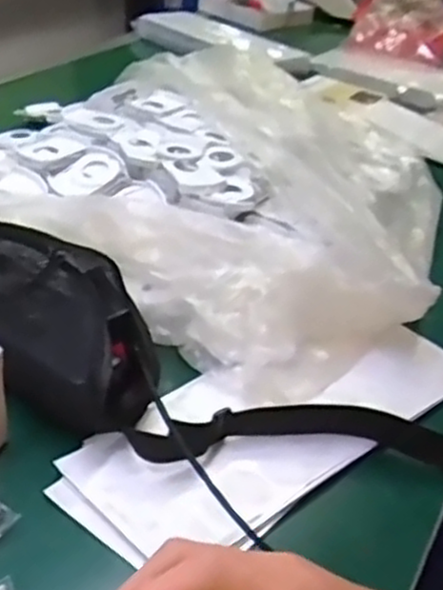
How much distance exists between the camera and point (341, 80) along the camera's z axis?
63.53 inches

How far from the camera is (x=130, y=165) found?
89.1 cm

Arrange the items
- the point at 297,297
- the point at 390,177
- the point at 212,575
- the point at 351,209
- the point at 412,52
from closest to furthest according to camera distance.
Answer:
the point at 212,575 → the point at 297,297 → the point at 351,209 → the point at 390,177 → the point at 412,52

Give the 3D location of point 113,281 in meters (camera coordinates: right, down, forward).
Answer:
(-0.092, -0.011, 0.639)

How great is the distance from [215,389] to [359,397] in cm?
15.4

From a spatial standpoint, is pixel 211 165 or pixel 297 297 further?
pixel 211 165

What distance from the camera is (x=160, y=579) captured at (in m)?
0.283

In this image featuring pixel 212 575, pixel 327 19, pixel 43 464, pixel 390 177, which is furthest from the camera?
pixel 327 19

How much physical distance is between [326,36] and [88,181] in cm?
121.6

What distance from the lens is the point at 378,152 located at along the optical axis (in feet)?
3.651

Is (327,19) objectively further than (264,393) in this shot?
Yes

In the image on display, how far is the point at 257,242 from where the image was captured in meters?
0.757

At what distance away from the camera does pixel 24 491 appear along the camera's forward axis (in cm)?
53.5

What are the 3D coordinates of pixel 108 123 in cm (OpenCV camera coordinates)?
(-14.6, -21.8, 97.9)

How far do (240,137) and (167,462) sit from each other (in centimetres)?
50.4

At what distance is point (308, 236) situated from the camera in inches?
33.75

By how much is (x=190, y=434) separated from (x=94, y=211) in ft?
0.904

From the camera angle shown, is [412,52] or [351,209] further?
[412,52]

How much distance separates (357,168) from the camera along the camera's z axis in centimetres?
107.0

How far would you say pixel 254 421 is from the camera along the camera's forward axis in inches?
23.95

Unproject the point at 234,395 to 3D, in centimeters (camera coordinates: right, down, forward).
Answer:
(1.1, 8.7, 65.5)

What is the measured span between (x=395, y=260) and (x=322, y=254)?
85mm

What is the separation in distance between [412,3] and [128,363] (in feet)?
4.524
